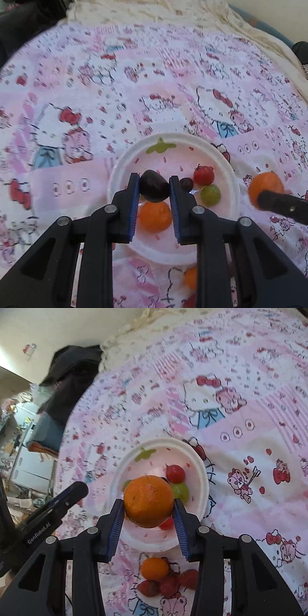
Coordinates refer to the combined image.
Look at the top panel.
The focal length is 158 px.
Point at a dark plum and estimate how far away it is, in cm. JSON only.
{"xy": [154, 185], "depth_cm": 11.1}
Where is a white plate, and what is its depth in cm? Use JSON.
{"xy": [224, 159], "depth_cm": 24.4}
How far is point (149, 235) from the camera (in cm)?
18.1
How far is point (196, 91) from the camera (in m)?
0.332
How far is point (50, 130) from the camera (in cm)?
22.0
